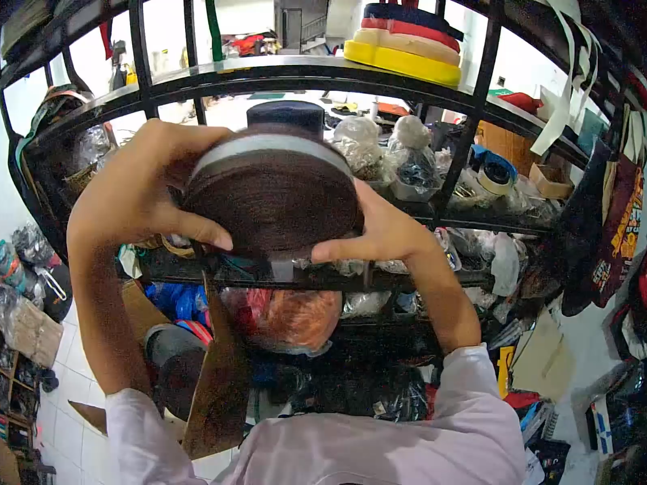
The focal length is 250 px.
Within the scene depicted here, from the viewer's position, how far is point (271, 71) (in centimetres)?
47.2

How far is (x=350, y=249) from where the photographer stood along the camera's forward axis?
223mm

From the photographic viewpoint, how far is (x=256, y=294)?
27.83 inches

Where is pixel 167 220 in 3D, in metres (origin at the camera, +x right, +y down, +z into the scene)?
(-0.104, -0.016, 0.144)

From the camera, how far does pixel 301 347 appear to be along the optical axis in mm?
771

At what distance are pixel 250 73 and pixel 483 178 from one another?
0.618 metres

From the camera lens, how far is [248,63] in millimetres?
444

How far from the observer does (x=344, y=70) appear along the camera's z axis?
424 millimetres

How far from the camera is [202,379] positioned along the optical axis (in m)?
0.685

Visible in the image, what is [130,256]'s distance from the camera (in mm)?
639

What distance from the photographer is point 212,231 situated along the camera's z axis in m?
0.167

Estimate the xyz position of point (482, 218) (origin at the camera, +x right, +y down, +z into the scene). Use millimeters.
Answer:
(403, -64, 539)

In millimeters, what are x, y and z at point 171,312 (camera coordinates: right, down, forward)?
(-483, 220, 666)
